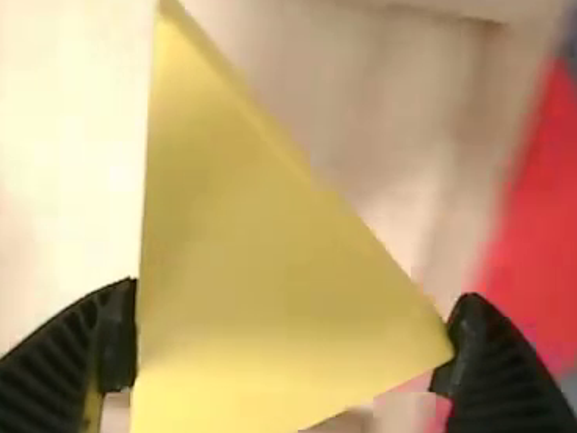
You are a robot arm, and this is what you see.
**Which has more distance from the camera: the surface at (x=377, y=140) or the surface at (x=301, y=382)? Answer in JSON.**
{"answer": "surface at (x=377, y=140)"}

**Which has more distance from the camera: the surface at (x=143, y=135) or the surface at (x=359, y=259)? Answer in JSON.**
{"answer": "surface at (x=143, y=135)"}

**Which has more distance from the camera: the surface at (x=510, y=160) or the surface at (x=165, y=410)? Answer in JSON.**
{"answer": "surface at (x=510, y=160)"}

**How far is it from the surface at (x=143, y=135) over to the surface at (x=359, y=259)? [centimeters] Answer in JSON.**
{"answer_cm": 6.7}

